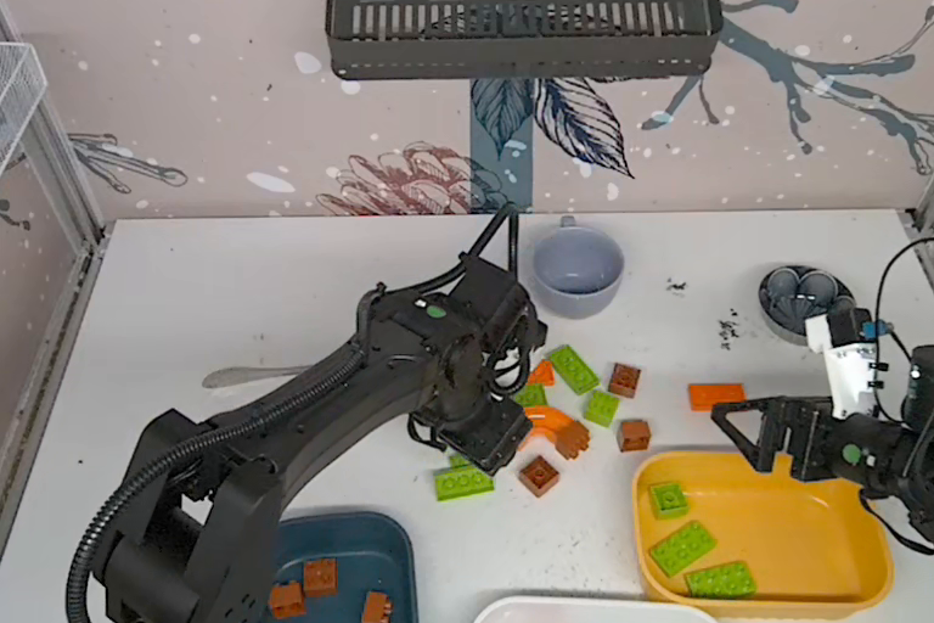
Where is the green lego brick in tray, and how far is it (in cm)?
(695, 540), 92.6 cm
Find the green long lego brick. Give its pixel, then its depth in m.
(733, 579), 0.897 m
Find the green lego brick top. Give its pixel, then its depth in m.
(569, 363), 1.084 m
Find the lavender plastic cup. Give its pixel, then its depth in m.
(578, 269), 1.135 m
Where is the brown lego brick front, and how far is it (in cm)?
(538, 475), 96.8 cm
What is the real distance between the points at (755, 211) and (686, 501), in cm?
50.6
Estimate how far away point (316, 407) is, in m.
0.568
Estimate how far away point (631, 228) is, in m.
1.254
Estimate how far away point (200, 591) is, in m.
0.501
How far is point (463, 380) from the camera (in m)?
0.704
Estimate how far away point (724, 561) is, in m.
0.910
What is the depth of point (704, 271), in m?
1.195
